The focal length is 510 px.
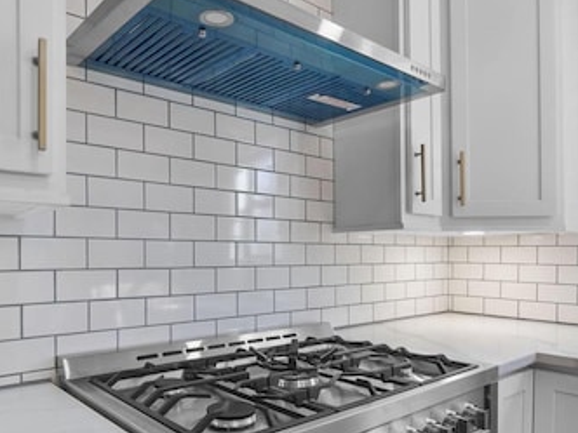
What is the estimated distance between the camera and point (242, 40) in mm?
1295

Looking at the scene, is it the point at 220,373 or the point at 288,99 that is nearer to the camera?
the point at 220,373

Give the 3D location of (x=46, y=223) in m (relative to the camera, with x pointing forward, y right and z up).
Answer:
(1.33, -0.63, -0.02)

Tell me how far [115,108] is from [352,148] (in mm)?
900

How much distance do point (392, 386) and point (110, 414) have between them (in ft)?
2.21

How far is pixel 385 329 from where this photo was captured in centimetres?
212

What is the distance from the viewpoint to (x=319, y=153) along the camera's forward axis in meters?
2.03

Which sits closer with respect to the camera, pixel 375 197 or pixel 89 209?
pixel 89 209

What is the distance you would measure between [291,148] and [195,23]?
78 centimetres

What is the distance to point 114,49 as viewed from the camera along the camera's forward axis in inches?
52.3

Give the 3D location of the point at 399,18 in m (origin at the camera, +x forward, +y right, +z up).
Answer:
(1.86, 0.39, 0.69)

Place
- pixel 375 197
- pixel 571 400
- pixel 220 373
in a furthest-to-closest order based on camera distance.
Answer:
pixel 375 197, pixel 571 400, pixel 220 373

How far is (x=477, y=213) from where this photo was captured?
76.1 inches

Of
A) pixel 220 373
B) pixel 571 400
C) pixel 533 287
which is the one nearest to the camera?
pixel 220 373

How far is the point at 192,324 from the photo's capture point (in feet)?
5.20

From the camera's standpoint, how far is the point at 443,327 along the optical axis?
86.0 inches

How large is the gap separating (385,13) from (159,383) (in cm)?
150

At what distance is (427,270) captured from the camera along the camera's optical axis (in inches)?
99.9

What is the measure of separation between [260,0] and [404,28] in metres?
0.88

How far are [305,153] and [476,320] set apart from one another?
1.17 m

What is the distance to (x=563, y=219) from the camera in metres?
1.94

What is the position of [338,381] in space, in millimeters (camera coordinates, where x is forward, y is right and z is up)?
(1279, 128, -428)
